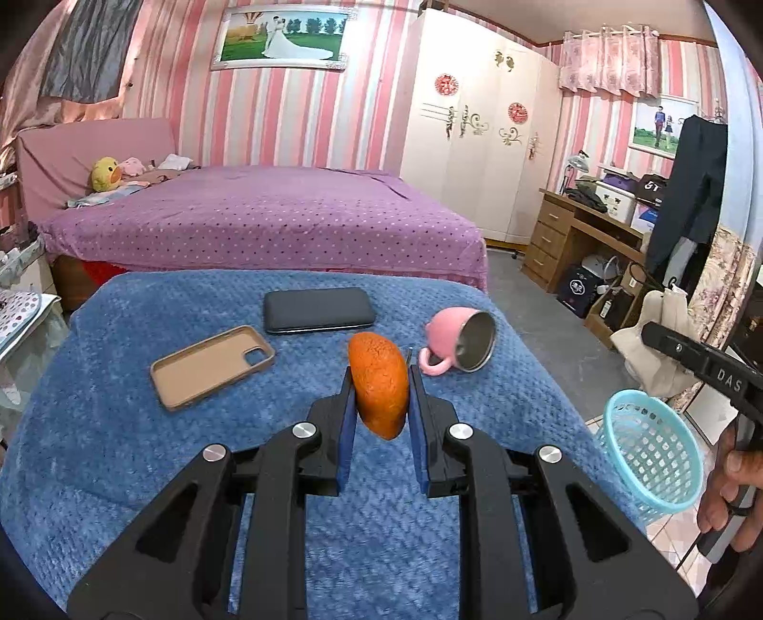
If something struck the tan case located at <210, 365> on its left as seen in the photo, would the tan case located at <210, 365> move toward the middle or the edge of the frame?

the middle

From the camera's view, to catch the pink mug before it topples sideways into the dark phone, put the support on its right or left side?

left

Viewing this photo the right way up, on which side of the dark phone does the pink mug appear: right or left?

right

